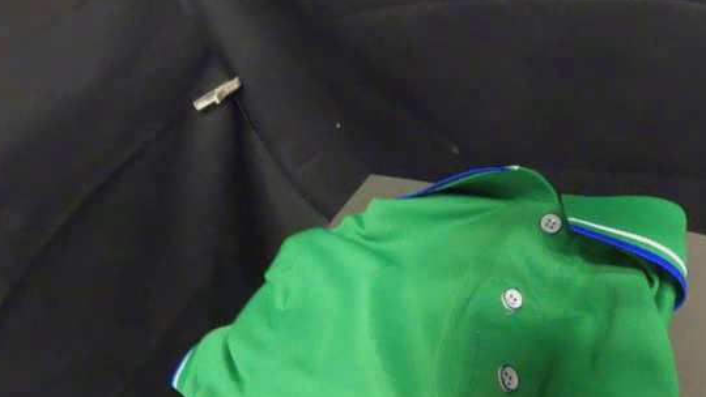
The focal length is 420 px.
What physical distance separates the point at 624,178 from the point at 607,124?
12.4cm

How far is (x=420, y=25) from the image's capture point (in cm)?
64.2

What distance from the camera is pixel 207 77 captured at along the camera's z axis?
0.926m

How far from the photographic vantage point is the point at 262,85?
3.100ft

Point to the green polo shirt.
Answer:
(419,333)

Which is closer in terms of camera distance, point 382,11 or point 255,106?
point 382,11

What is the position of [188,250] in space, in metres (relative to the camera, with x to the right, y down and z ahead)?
(-0.389, 0.117, 0.921)

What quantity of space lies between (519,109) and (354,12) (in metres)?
0.359

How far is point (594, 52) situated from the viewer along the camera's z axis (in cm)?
49.5

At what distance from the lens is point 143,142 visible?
83.9 cm

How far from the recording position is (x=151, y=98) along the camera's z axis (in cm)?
83.9

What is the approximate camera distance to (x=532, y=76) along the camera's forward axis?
1.928 ft

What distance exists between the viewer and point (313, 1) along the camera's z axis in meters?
0.729

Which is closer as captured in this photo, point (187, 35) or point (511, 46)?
point (511, 46)

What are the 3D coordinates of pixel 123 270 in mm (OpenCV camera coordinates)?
(-515, 146, 802)

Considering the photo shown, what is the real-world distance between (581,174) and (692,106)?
0.256 metres

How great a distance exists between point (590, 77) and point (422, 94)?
30.8 cm
